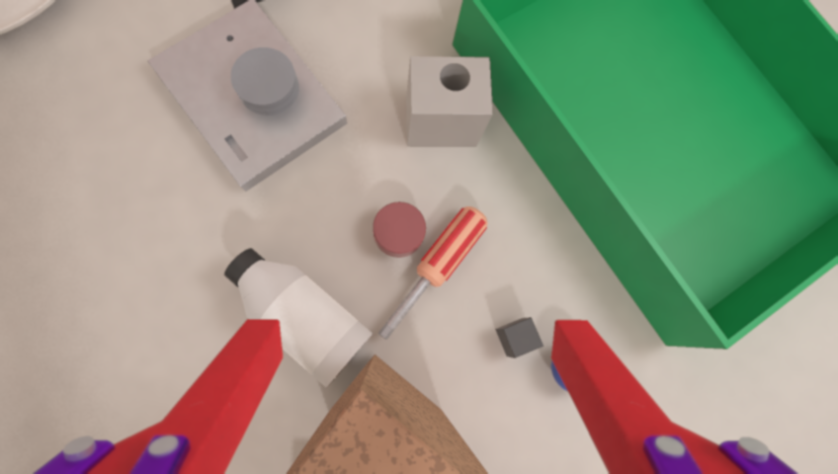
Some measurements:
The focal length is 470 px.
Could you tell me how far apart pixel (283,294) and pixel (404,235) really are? 4 in
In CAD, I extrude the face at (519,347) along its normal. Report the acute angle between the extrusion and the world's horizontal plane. 90°
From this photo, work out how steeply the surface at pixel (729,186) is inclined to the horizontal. 0°
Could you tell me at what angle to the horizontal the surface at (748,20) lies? 90°
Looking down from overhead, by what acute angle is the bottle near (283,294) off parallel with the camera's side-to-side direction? 40°
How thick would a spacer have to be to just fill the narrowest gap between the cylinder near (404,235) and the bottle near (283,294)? 2 in
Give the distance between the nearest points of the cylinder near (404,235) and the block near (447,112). 2 in
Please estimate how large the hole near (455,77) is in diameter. 1 in
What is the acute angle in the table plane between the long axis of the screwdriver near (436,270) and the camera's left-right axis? 52°
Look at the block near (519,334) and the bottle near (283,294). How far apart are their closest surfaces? 4 in
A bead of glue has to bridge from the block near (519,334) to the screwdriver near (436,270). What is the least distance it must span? 2 in
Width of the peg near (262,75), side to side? 2 in
